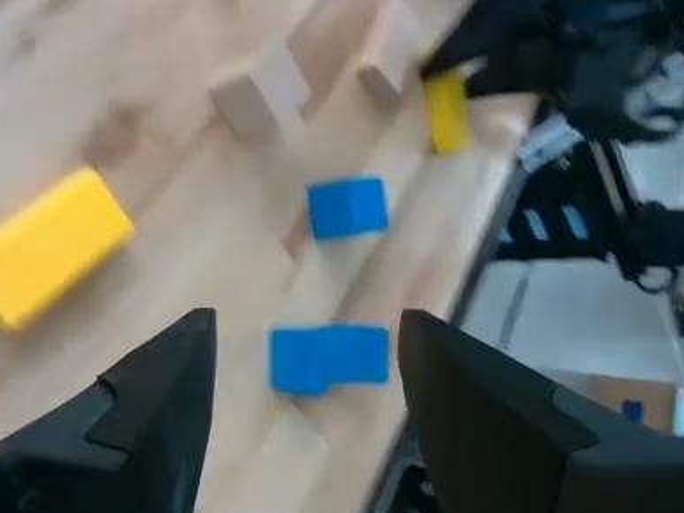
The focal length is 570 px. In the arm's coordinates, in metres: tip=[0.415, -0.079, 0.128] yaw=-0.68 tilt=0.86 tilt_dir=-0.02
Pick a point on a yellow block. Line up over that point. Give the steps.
Yellow block: at (16, 269)
Spot straight below the gripper: (35, 328)
Error right in the image ≈ -0.014 m
Error up in the image ≈ 0.020 m
Image right, in the arm's axes = (cos(yaw), sin(yaw)) = (cos(-0.68), sin(-0.68)) = (0.778, -0.629)
Image up, in the arm's axes = (-sin(yaw), cos(yaw)) = (0.629, 0.778)
Move = error right × image right + error up × image up = -0.014 × (0.778, -0.629) + 0.020 × (0.629, 0.778) = (0.002, 0.024) m
Target = tip + move = (0.415, -0.079) + (0.002, 0.024) = (0.417, -0.055) m
Distance to move = √(0.002² + 0.024²) = 0.024 m
Lined up already (within 0.02 m)? 0.024 ≥ 0.02, so no
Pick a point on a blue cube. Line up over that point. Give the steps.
Blue cube: at (350, 199)
Spot straight below the gripper: (35, 328)
Error right in the image ≈ 0.151 m
Error up in the image ≈ 0.065 m
Image right, in the arm's axes = (cos(yaw), sin(yaw)) = (cos(-0.68), sin(-0.68)) = (0.778, -0.629)
Image up, in the arm's axes = (-sin(yaw), cos(yaw)) = (0.629, 0.778)
Move = error right × image right + error up × image up = 0.151 × (0.778, -0.629) + 0.065 × (0.629, 0.778) = (0.158, -0.044) m
Target = tip + move = (0.415, -0.079) + (0.158, -0.044) = (0.573, -0.123) m
Distance to move = √(0.158² + (-0.044)²) = 0.164 m
Lined up already (within 0.02 m)? 0.164 ≥ 0.02, so no
